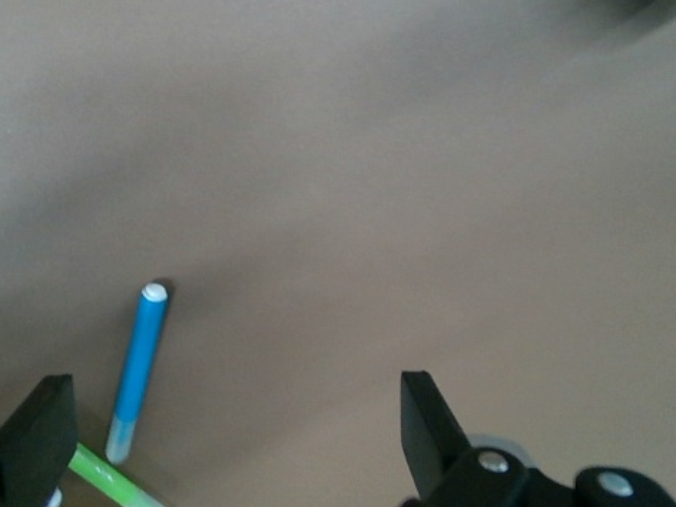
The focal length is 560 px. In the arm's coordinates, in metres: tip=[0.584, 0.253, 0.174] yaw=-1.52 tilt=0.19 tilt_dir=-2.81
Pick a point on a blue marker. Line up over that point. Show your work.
Blue marker: pixel (152, 302)
Spot straight below the gripper: (238, 196)
Gap right in the picture ≈ -0.054 m
Gap up in the picture ≈ -0.061 m
Picture right, in the arm's axes = (cos(yaw), sin(yaw)) = (cos(-1.52), sin(-1.52)) = (0.051, -0.999)
Picture up, in the arm's axes = (-sin(yaw), cos(yaw)) = (0.999, 0.051)
Move = gap right × picture right + gap up × picture up = -0.054 × (0.051, -0.999) + (-0.061) × (0.999, 0.051) = (-0.064, 0.051) m
New position = tip + move = (0.584, 0.253) + (-0.064, 0.051) = (0.520, 0.304) m
Distance to move = √((-0.064)² + 0.051²) = 0.082 m
Lined up to begin with (within 0.02 m)? 0.082 ≥ 0.02, so no
